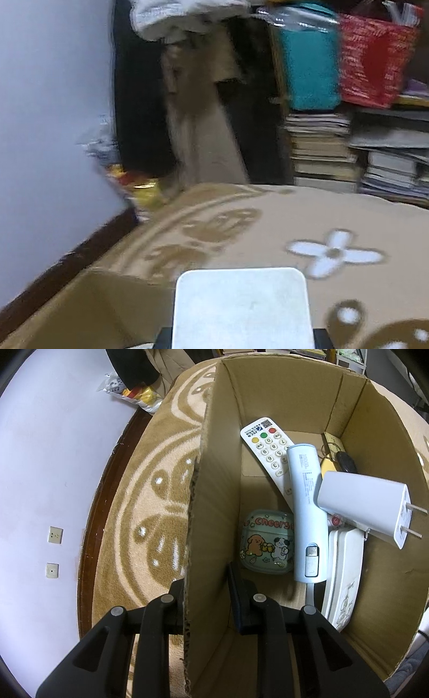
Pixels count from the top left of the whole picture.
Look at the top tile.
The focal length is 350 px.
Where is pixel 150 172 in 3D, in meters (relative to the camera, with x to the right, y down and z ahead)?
(-0.213, -0.011, 1.155)

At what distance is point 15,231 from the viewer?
1035mm

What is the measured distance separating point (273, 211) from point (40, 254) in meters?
0.960

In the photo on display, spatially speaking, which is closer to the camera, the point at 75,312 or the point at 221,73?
the point at 75,312

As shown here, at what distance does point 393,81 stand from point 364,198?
0.529 metres

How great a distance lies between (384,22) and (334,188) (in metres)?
0.574

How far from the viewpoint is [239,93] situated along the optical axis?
1.178 metres

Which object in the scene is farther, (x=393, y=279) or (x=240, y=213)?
(x=240, y=213)

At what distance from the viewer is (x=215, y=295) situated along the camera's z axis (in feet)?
0.349

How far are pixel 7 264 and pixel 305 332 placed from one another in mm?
1197

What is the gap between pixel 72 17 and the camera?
1.094 meters

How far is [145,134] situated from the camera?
3.613 feet

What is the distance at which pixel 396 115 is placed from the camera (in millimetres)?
967

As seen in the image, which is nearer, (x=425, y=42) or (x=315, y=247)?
(x=315, y=247)

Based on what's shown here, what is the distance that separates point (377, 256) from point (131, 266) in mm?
321

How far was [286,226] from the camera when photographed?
0.450 metres

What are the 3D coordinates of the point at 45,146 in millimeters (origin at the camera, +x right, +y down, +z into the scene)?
(-571, -118, 1099)

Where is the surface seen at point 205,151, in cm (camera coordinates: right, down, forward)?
(-3.0, -7.7, 118.8)

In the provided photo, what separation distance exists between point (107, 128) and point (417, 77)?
3.398 ft

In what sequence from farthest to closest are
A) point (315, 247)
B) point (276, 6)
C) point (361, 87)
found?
1. point (276, 6)
2. point (361, 87)
3. point (315, 247)

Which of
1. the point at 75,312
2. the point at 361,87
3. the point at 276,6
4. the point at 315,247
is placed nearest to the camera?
the point at 75,312

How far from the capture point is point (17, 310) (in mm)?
1014

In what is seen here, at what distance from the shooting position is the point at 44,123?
1.085 metres
